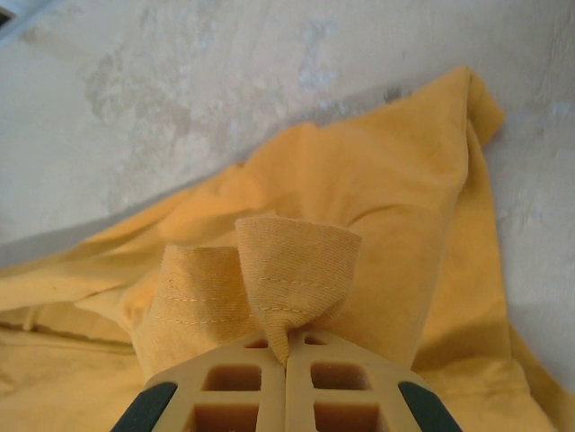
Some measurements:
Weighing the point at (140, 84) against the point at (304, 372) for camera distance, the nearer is the point at (304, 372).
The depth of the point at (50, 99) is seventeen inches.
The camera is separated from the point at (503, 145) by eight inches.
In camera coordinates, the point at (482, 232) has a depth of eight inches.
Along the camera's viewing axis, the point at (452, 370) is seven inches out.
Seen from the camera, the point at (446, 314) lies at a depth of eight inches.
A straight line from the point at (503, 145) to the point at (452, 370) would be five inches long.
